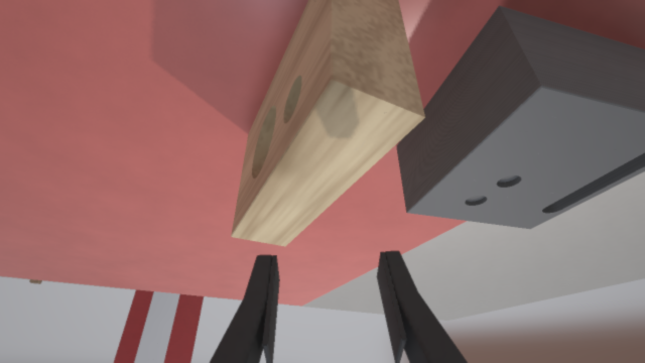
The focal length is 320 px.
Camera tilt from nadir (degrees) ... 57
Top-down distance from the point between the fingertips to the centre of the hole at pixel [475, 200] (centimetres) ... 11
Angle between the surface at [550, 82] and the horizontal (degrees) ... 90
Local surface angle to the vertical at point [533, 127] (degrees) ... 90
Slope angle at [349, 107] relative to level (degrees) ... 0
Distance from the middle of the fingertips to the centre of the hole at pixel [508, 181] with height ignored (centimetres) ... 11
